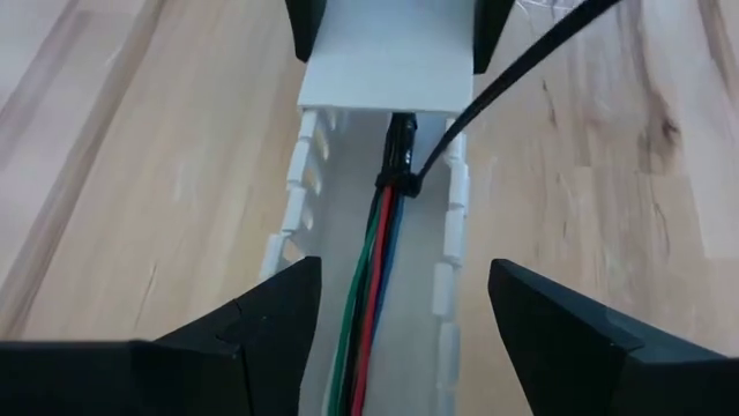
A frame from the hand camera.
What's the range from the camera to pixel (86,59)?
19 cm

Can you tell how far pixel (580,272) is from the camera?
14 cm

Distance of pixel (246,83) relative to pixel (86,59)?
9 cm

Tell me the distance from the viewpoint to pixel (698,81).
17 cm

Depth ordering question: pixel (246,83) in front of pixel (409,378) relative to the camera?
No

